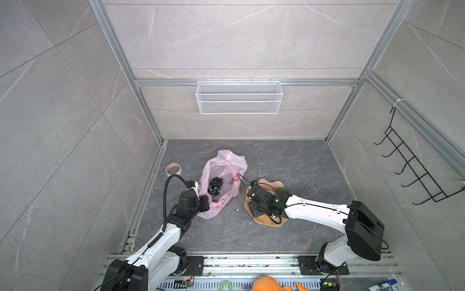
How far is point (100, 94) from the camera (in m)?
0.735
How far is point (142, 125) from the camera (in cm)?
106.3
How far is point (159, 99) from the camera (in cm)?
102.1
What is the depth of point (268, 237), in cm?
82.8
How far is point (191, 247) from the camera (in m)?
0.802
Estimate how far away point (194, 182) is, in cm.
79.9
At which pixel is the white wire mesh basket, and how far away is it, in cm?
(212, 99), 95.6 cm
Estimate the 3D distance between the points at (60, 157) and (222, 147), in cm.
78.4
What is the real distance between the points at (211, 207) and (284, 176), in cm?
46.9
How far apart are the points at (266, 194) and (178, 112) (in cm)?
76.5
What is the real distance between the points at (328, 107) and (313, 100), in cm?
11.9
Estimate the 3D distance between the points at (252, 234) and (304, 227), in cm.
25.5
